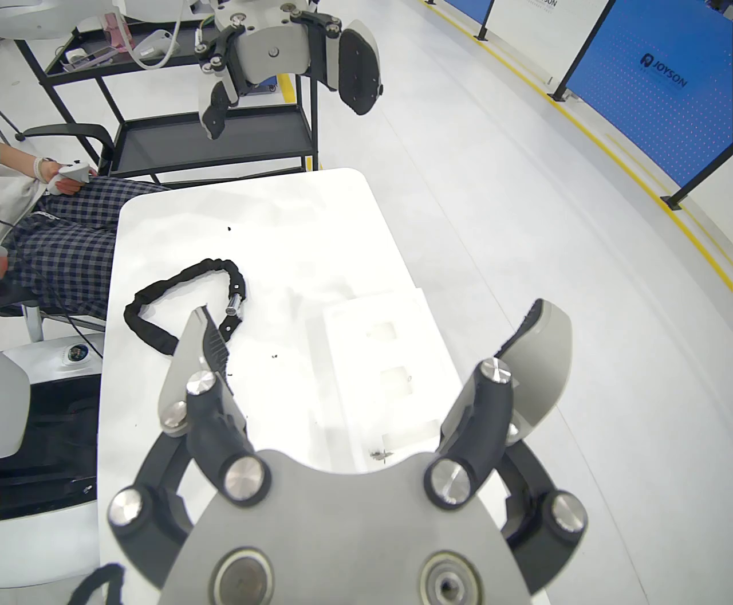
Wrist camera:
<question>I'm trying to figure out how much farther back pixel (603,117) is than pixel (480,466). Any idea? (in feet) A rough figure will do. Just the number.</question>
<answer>7</answer>
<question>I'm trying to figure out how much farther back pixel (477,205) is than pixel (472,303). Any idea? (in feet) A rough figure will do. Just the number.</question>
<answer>1</answer>
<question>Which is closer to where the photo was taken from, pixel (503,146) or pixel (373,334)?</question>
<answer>pixel (373,334)</answer>
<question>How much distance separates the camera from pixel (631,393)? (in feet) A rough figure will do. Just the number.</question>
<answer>4</answer>
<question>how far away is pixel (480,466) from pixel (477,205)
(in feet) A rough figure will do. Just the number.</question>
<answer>6</answer>
